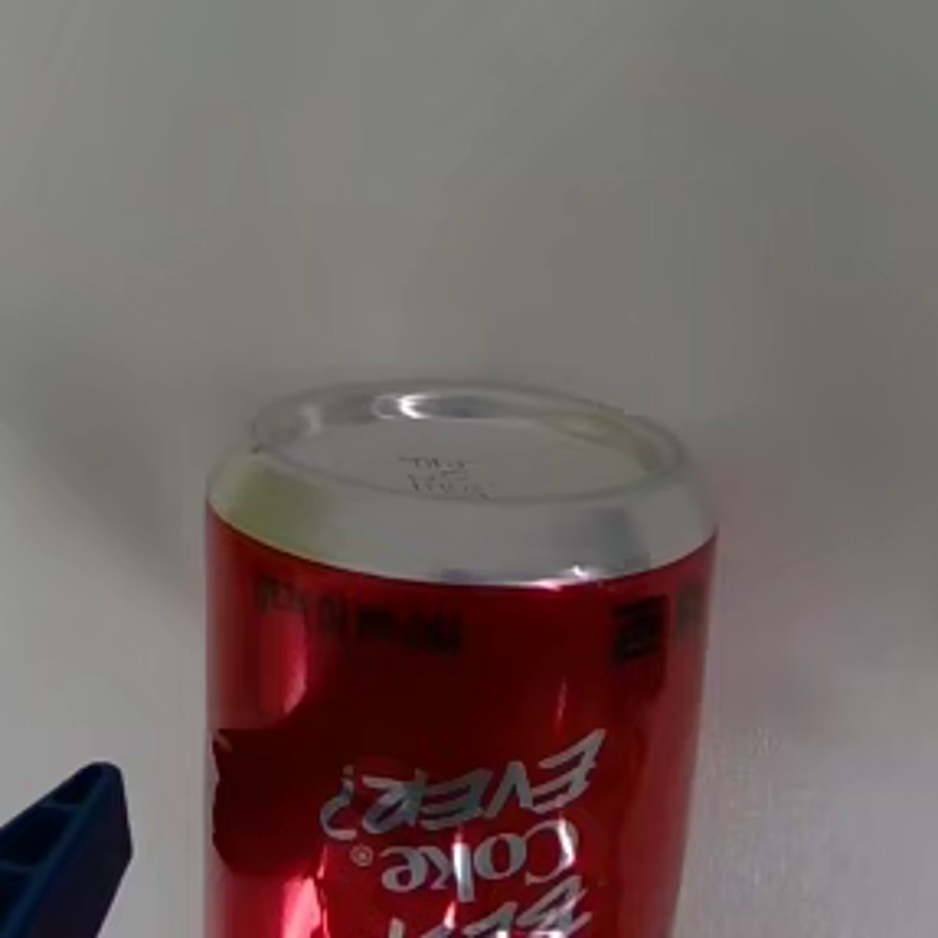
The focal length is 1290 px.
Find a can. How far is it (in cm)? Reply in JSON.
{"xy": [455, 710], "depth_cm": 11.2}
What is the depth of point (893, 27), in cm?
14.1
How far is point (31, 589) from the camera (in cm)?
17.7
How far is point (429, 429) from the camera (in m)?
0.146
